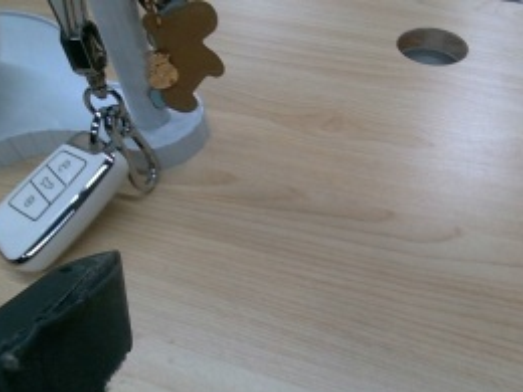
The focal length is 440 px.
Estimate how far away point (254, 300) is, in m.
0.187
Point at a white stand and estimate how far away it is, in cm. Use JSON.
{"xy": [31, 115], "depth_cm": 24.2}
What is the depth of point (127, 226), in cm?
21.2
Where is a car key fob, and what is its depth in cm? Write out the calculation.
Position in the image: (55, 204)
Endpoints: (4, 255), (109, 150)
Span in pixels = √((109 - 4)² + (255 - 150)²) = 148 px
True span ≈ 6.2 cm
Distance from the camera = focal length × true span / span in pixels = 440 × 6.2 / 148 = 18.4 cm
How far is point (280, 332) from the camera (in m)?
0.179
